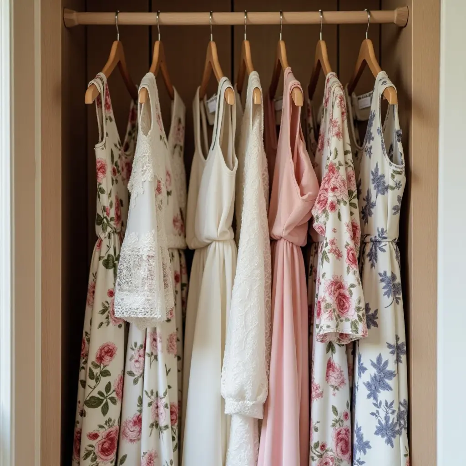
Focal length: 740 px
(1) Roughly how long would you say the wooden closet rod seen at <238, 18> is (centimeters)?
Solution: approx. 85.4 cm
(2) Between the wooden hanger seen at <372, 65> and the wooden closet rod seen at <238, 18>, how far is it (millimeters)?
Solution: approx. 355 mm
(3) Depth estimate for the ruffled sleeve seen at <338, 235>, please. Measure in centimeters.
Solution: approx. 176.1 cm
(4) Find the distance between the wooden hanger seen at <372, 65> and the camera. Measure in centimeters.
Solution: approx. 184.5 cm
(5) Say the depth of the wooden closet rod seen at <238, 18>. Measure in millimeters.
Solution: approx. 1839 mm
